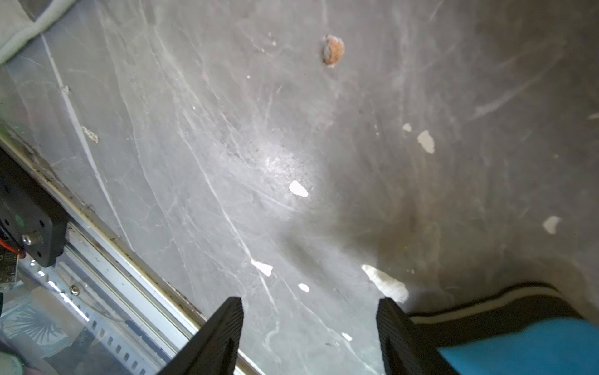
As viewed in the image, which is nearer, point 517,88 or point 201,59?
point 517,88

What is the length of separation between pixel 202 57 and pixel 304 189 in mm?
79

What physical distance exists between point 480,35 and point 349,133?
53 mm

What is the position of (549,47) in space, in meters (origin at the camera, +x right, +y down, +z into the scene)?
(0.079, -0.043, 0.068)

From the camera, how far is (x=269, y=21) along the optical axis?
0.296 feet

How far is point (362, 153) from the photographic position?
0.306ft

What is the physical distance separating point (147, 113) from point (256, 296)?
124 millimetres

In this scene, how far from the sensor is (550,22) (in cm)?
6.6

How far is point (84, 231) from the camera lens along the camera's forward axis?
0.578 feet

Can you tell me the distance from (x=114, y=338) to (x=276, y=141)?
252 mm

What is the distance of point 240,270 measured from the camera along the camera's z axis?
0.448 ft

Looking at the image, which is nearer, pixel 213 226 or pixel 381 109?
pixel 381 109

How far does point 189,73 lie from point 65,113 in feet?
0.363

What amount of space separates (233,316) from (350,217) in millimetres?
65

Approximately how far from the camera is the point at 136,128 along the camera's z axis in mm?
129

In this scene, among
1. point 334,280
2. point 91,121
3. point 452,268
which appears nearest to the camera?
point 452,268

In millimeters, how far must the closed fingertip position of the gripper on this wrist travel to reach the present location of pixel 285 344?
70

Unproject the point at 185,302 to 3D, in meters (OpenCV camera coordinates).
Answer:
(-0.093, 0.082, 0.163)

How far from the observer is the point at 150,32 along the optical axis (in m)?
0.108

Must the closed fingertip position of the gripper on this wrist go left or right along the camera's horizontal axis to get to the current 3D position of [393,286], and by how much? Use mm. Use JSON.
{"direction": "right", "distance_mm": 44}

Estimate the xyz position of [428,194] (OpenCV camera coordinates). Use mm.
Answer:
(52, 2, 90)

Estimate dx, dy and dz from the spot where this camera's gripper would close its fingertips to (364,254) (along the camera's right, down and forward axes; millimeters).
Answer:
(29, -20, 11)

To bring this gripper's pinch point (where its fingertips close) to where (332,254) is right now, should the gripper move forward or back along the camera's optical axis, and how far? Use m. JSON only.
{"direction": "forward", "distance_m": 0.017}

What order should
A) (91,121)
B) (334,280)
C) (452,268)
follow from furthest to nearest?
(91,121), (334,280), (452,268)

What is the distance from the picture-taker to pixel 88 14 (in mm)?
117

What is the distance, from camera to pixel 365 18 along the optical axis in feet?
0.262

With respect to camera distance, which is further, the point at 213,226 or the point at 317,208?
the point at 213,226
